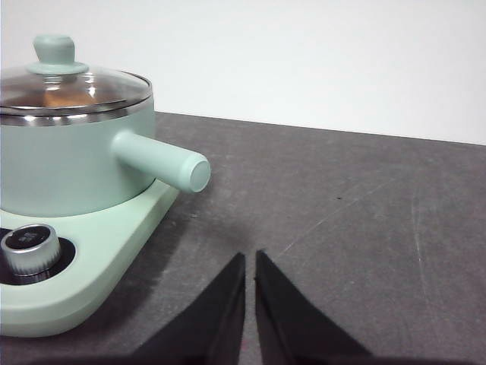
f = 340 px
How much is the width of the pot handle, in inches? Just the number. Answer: 1
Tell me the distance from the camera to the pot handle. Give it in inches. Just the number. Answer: 10
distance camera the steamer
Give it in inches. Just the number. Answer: 11
